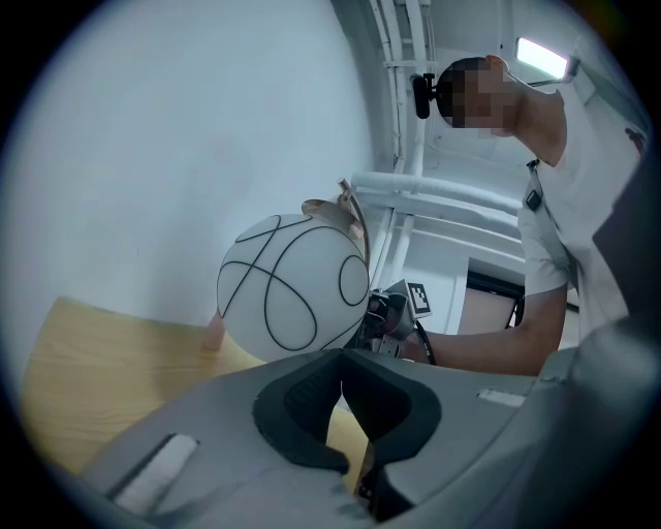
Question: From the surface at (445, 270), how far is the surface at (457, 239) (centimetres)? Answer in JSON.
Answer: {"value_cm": 36.8}

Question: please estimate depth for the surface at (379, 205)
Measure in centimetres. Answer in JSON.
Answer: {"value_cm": 134.6}

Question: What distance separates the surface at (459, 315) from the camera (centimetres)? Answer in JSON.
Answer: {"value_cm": 103.8}

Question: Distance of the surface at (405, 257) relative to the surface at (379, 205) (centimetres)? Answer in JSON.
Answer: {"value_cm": 53.4}

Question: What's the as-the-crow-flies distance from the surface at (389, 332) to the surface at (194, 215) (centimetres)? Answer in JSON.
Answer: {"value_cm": 54.4}

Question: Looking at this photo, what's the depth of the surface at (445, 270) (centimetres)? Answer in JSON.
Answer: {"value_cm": 120.0}

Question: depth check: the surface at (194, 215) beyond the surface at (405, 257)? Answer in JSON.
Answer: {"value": false}

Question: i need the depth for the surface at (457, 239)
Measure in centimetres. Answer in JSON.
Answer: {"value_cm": 126.7}

